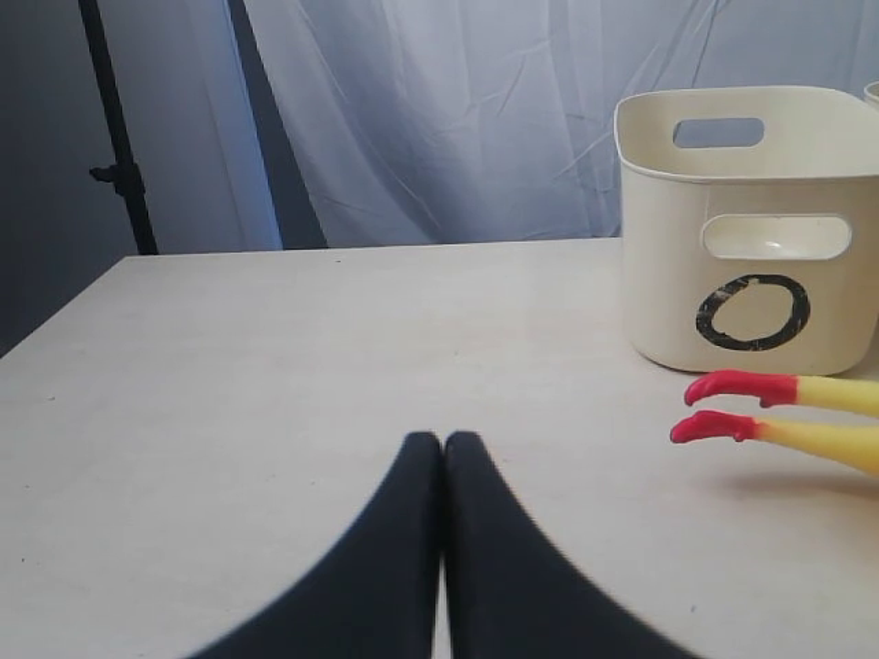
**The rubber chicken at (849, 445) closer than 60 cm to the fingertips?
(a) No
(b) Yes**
b

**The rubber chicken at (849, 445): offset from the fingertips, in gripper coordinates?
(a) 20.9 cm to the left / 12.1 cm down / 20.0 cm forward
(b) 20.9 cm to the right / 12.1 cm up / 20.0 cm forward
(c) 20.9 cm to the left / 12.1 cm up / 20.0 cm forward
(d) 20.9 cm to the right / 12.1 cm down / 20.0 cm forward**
d

